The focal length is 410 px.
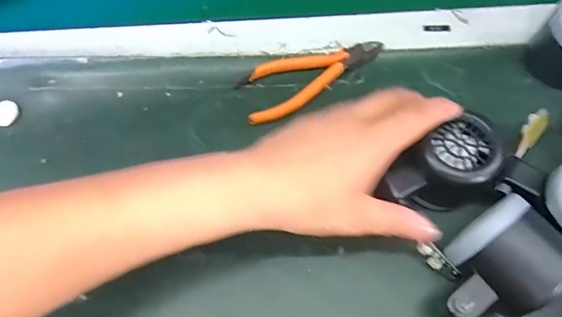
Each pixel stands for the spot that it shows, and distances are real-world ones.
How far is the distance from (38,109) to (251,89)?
17.9 centimetres

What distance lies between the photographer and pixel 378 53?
0.352 meters

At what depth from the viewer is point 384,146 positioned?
224 mm

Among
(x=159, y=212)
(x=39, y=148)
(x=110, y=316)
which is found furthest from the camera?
(x=39, y=148)

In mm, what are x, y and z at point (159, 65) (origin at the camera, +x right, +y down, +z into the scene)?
(-103, -79, 350)

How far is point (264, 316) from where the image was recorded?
27.5cm

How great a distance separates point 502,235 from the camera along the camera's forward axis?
9.12 inches

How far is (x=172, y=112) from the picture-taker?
349 millimetres

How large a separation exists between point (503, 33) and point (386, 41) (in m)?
0.101

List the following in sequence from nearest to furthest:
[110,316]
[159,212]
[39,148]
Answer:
[159,212] < [110,316] < [39,148]

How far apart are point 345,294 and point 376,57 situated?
19.6 centimetres

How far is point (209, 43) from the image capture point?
370 mm

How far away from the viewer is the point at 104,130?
1.128 ft

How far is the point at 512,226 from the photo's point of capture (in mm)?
232

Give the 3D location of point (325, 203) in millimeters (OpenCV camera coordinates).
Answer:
(24, 24, 218)

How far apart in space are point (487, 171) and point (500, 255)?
53 millimetres

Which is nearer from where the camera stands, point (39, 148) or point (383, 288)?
point (383, 288)

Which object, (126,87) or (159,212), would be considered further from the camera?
(126,87)

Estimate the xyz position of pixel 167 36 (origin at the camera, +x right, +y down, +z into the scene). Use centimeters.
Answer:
(-10.3, -11.0, 37.3)

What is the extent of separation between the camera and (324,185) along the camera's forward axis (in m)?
0.217

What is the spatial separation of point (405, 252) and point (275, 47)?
20.5 cm

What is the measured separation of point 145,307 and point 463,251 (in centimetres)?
20.6

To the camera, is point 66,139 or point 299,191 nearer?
point 299,191
